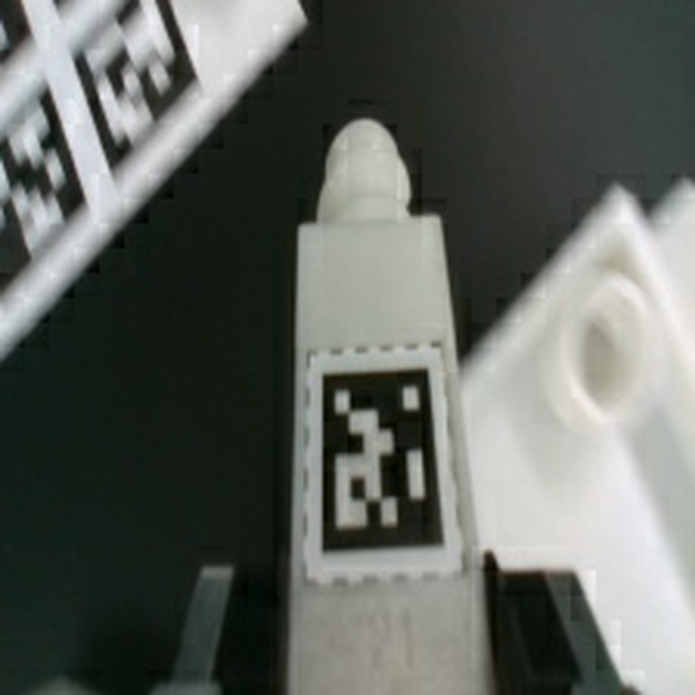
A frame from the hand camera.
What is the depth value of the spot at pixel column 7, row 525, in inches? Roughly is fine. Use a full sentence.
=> Measured from the camera, the spot at pixel column 7, row 525 is 9 inches away.
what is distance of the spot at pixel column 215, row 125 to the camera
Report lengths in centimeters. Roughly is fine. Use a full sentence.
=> The spot at pixel column 215, row 125 has a depth from the camera of 23 centimeters.
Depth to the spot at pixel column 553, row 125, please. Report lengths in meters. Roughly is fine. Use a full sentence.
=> From the lens, the spot at pixel column 553, row 125 is about 0.22 meters away.
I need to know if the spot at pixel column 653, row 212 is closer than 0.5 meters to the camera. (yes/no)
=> Yes
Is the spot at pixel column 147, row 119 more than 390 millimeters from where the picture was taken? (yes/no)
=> No
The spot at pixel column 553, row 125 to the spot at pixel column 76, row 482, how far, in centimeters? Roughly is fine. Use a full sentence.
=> The real-world distance between the spot at pixel column 553, row 125 and the spot at pixel column 76, row 482 is approximately 23 centimeters.
